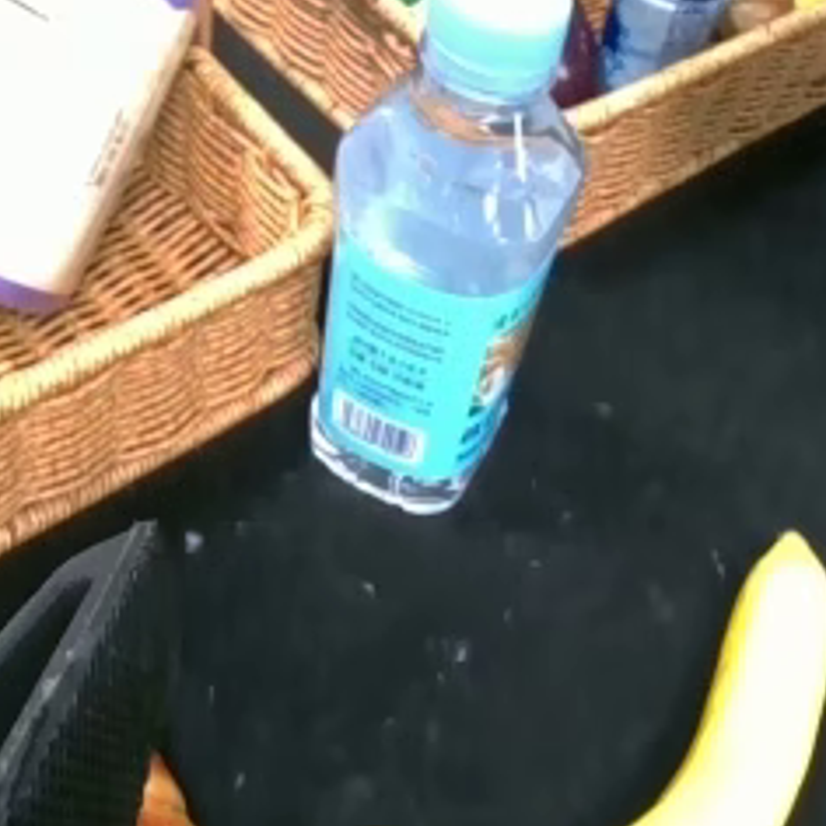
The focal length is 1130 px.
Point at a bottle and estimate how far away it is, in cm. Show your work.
Position in the image: (463, 152)
Edges: (336, 188), (552, 261)
Span in pixels = sqrt((552 - 336)^2 + (261 - 188)^2) = 228 px
Real span ≈ 5.9 cm
Depth = focal length * real span / span in pixels = 1130 * 5.9 / 228 = 29.2 cm
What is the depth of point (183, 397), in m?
0.353
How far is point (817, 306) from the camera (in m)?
0.467
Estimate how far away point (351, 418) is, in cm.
35.0
